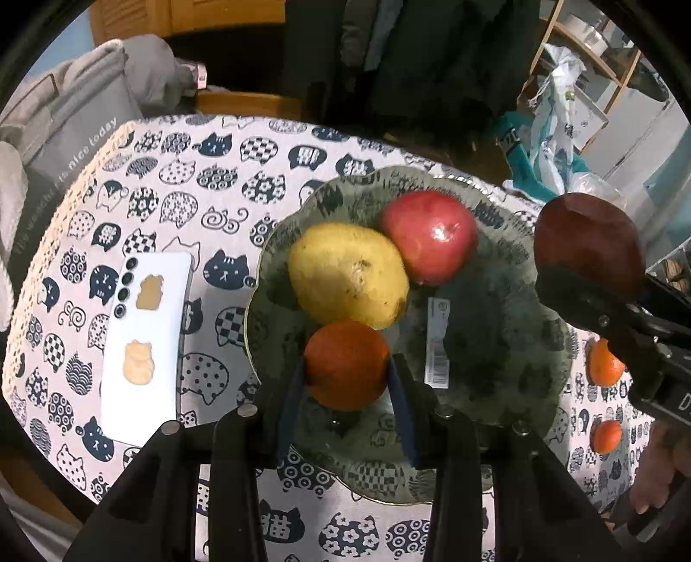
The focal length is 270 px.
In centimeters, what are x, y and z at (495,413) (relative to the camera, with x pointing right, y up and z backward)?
(12.7, -10.2, -17.9)

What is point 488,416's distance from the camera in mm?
179

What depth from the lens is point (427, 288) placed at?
218 millimetres

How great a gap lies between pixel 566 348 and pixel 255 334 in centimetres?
28.7

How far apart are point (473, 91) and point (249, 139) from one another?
0.457m

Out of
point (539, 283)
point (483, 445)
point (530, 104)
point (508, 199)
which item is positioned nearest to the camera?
point (483, 445)

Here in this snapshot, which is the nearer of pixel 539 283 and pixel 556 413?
pixel 539 283

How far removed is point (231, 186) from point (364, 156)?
0.134 m

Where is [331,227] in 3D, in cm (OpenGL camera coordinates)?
(-0.7, 4.0, -15.9)

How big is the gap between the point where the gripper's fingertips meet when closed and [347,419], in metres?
0.072

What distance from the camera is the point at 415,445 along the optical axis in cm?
6.4

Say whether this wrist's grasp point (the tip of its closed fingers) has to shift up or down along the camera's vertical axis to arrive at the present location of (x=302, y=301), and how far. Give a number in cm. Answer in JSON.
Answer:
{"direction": "up", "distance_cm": 2.9}

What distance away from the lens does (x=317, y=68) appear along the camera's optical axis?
35.7 cm

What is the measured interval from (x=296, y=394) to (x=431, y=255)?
120mm

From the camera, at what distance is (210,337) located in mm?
181

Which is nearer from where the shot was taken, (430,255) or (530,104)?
(430,255)

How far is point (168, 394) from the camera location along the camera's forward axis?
0.485 ft

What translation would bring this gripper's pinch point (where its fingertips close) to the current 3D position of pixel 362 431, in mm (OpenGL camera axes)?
(13, -65, -41)

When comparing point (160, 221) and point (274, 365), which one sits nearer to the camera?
point (274, 365)

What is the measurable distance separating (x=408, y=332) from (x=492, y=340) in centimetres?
8.1

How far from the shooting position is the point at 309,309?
0.529 ft

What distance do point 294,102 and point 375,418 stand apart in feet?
2.193

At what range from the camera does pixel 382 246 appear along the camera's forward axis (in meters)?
0.160

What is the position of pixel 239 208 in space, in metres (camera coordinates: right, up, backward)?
(-0.094, 0.075, -0.219)

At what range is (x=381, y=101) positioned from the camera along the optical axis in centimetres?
37.1

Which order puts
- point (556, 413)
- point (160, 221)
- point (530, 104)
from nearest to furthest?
1. point (556, 413)
2. point (160, 221)
3. point (530, 104)

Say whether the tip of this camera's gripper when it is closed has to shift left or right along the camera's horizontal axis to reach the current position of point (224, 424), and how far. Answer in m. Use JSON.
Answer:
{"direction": "left", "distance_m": 0.035}
